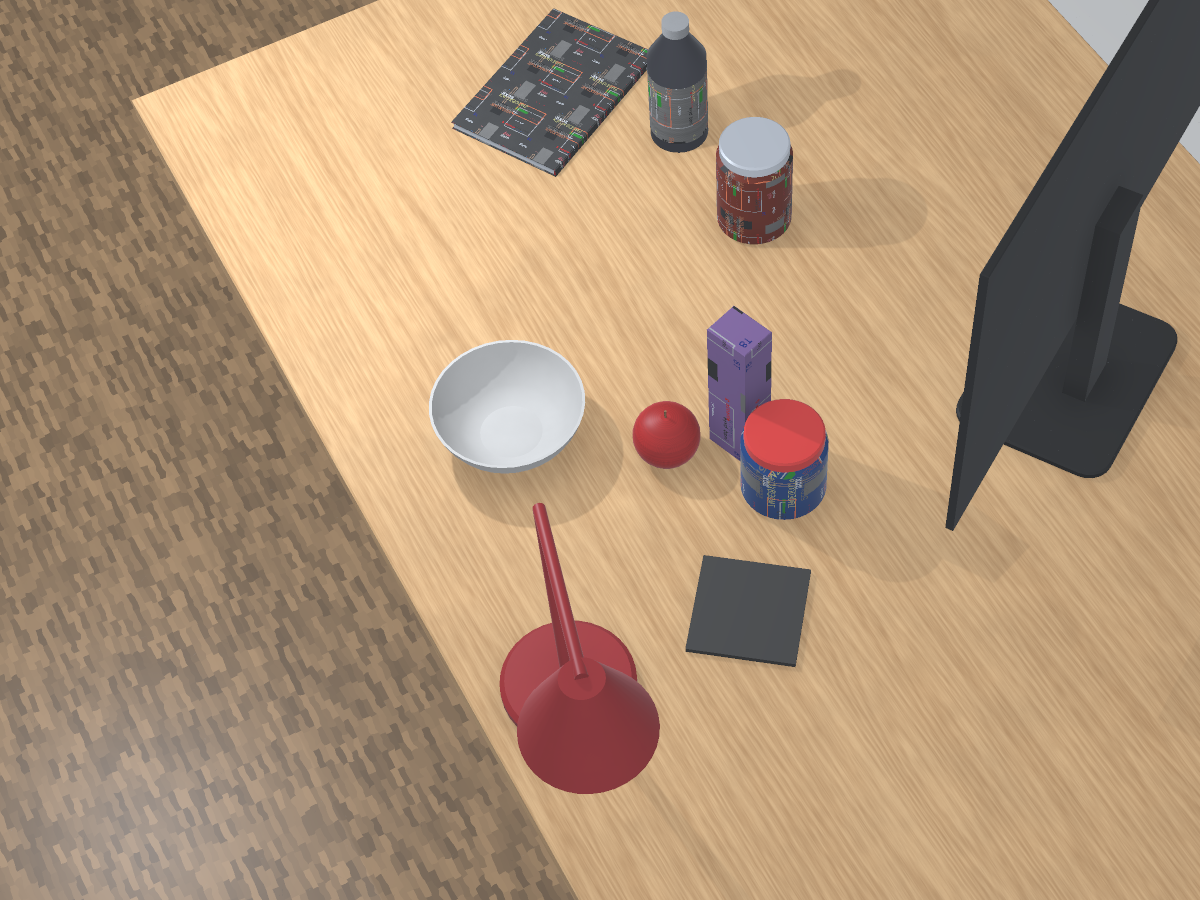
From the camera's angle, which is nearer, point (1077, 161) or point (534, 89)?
point (1077, 161)

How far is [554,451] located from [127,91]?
6.337ft

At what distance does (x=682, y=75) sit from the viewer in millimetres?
2446

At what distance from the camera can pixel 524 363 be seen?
2.352 m

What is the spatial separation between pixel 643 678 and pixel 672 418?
10.71 inches

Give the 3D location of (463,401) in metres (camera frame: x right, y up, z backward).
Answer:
(-0.143, 0.051, -2.345)

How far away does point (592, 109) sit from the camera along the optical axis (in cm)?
257.7

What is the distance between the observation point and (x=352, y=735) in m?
3.176

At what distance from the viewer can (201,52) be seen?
3.952 metres

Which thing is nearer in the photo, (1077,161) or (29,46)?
(1077,161)

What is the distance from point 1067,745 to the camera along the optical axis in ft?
6.907

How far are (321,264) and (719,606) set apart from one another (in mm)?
626

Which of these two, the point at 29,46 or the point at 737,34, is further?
the point at 29,46

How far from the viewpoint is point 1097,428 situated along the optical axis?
229.3cm

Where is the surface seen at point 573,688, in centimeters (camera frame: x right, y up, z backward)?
(-2.2, -19.7, -184.3)

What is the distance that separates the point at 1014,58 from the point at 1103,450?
1.838ft

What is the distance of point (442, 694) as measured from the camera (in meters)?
3.205
